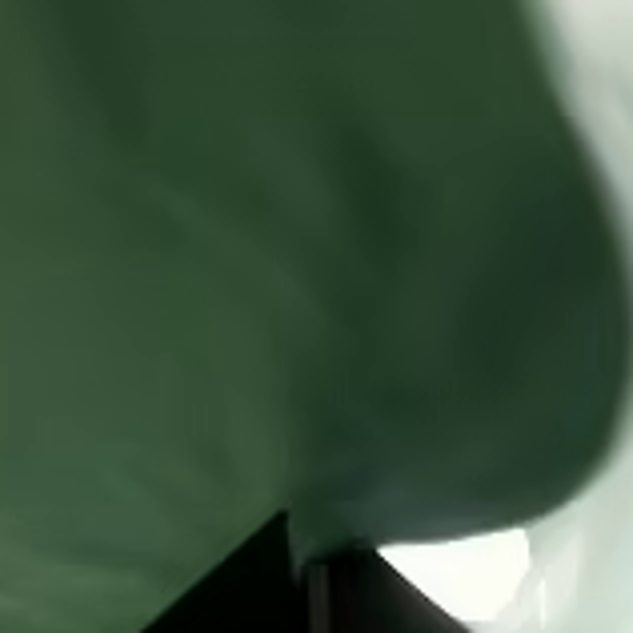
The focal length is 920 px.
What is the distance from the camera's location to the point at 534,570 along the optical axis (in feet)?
0.679

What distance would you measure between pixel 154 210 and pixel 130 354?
0.125 ft

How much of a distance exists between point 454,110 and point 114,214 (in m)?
0.080

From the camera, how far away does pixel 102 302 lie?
21.3cm

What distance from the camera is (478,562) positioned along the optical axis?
0.211m

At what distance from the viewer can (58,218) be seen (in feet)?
0.683

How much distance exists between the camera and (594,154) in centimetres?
15.9

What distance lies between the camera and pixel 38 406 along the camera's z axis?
23.6cm

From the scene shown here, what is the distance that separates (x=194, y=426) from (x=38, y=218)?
0.198 feet

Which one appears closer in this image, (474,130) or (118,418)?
(474,130)

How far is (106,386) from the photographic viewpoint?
0.223m

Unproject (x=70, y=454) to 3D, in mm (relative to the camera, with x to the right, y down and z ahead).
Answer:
(-65, 37, 240)

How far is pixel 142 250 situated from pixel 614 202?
0.099 meters

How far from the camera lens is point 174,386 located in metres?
0.214

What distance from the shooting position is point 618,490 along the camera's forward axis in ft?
0.646

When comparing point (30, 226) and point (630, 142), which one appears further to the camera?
point (30, 226)

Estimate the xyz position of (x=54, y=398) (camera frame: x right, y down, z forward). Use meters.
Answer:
(-0.067, 0.021, 0.233)

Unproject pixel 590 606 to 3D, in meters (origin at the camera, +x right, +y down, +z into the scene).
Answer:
(0.065, 0.069, 0.217)

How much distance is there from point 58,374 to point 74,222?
43mm
